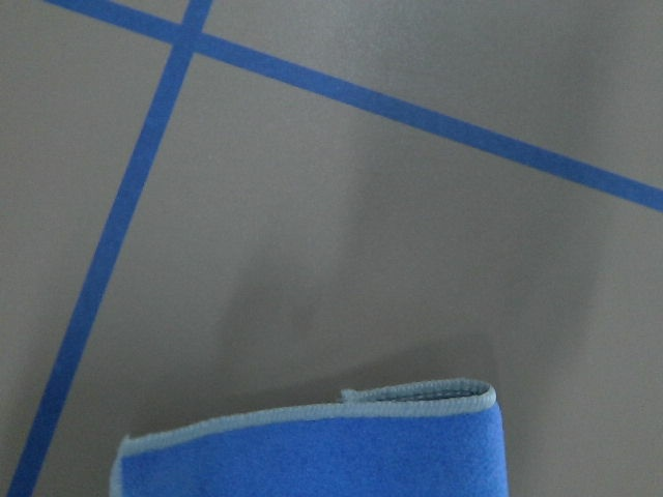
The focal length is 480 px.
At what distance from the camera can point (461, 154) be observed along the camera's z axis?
0.222 m

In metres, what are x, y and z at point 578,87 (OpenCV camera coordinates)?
(0.116, -0.075, 0.226)

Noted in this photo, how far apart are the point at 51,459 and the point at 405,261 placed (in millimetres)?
178

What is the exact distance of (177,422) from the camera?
0.211m

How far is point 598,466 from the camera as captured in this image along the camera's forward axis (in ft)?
0.718

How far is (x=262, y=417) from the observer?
200 mm

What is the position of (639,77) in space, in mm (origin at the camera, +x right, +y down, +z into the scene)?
(146, -81, 228)

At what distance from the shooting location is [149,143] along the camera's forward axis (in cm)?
21.5

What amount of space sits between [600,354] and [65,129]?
26.4cm

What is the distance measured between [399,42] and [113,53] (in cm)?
13.0

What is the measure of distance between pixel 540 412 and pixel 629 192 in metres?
0.111

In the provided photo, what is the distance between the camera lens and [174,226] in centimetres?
21.4

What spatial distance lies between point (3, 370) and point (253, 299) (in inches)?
4.42

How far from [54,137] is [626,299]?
0.271 metres

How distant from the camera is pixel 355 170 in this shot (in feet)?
0.720

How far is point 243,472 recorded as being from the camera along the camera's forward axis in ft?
0.666

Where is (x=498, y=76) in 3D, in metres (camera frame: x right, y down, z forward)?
(0.078, -0.080, 0.224)

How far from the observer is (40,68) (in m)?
0.214
